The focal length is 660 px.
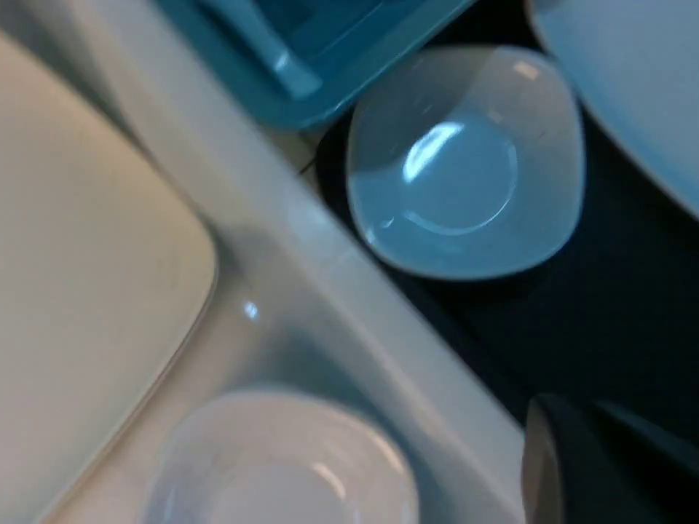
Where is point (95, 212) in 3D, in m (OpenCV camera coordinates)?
(-0.133, -0.026, 0.343)

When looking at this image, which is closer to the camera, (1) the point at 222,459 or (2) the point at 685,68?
(1) the point at 222,459

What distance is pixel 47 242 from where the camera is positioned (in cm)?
34.4

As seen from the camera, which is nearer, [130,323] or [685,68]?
[130,323]

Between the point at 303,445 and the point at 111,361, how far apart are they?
10.7 cm

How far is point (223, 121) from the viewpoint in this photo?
23.9 cm

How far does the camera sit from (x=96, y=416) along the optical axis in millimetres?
330

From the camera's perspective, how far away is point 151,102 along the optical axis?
9.67 inches

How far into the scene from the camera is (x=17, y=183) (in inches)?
13.66

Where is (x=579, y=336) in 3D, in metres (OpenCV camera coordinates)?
(0.126, 0.041, 0.366)

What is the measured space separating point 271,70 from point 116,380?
0.194 meters

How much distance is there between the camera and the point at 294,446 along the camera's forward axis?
30.6cm

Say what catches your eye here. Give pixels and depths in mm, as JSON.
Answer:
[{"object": "dish", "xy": [464, 160], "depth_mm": 383}]

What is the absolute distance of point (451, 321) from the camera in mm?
343

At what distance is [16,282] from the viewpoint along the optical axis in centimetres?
34.1

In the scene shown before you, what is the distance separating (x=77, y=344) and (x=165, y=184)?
94 mm

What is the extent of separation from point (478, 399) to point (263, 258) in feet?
0.361
